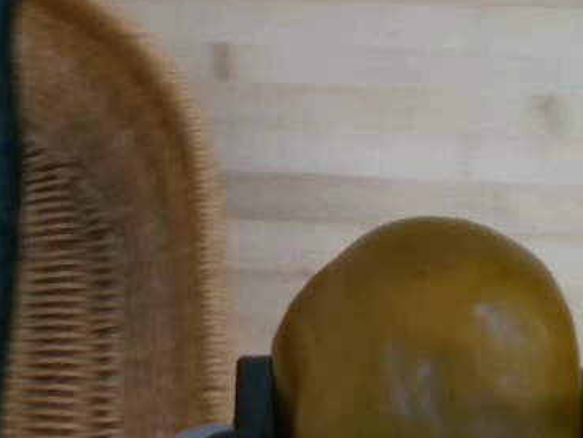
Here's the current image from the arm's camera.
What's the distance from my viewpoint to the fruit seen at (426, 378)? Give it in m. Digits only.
0.149
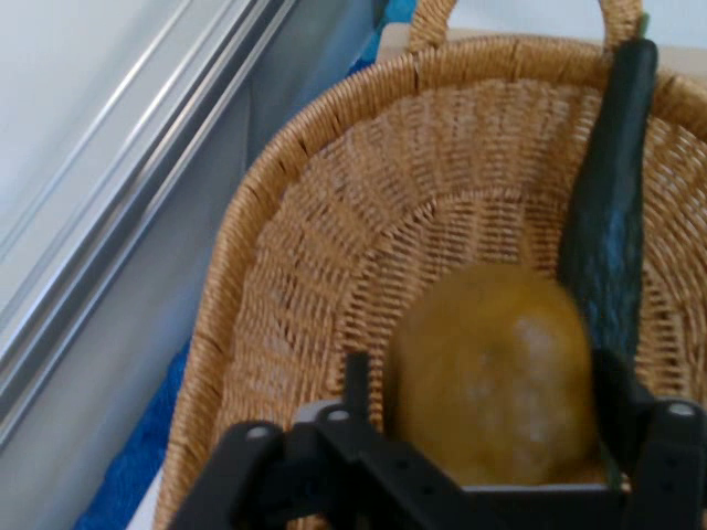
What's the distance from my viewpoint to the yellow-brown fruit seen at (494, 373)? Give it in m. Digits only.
0.148
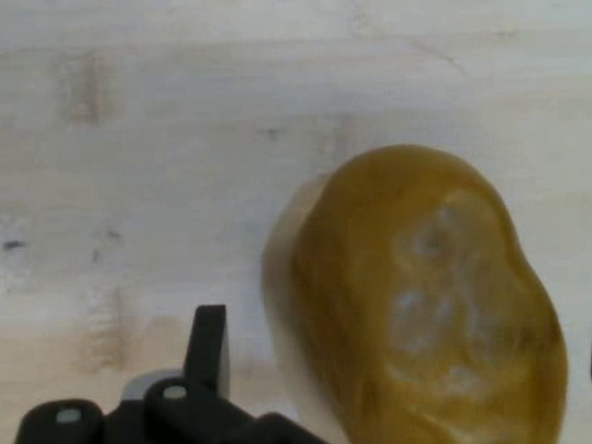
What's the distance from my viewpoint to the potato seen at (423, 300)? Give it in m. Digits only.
0.199
